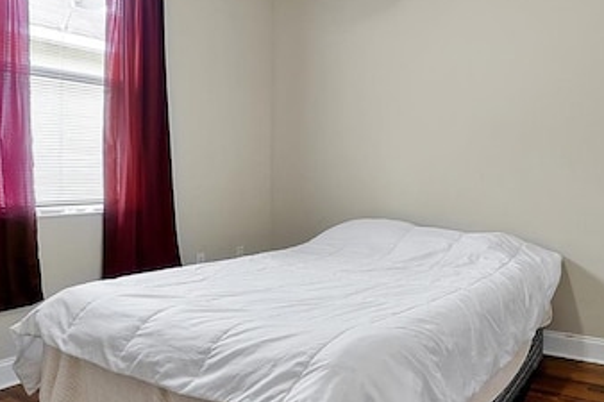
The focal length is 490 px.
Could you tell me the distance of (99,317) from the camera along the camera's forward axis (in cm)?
165

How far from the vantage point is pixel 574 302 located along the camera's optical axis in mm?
2520

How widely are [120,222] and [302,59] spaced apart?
179 cm

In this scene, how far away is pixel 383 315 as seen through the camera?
1.46 meters

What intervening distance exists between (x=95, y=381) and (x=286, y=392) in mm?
836

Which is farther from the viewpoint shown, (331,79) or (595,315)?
(331,79)

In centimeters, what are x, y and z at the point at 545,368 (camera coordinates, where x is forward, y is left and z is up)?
(243, -132, -90)

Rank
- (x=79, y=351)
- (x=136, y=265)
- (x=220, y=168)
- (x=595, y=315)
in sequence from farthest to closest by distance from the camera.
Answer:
1. (x=220, y=168)
2. (x=136, y=265)
3. (x=595, y=315)
4. (x=79, y=351)

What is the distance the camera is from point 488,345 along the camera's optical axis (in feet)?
5.28

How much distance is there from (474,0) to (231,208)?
7.18 feet

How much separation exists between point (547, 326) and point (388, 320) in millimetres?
1727

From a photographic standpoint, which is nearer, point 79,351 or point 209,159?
point 79,351

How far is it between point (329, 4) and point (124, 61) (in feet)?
4.95

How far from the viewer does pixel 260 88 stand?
390 centimetres

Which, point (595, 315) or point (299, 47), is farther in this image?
point (299, 47)

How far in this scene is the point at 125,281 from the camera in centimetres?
200

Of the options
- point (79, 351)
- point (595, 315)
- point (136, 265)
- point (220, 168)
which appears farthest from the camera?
point (220, 168)

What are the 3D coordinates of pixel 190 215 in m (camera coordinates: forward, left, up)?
(3.45, 0.73, -0.10)

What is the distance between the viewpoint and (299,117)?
3.81m

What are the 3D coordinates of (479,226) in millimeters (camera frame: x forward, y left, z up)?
(2873, -1107, -155)

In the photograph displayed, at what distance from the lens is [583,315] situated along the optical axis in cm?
249

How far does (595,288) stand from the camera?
2452 millimetres

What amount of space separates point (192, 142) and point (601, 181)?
2565 millimetres
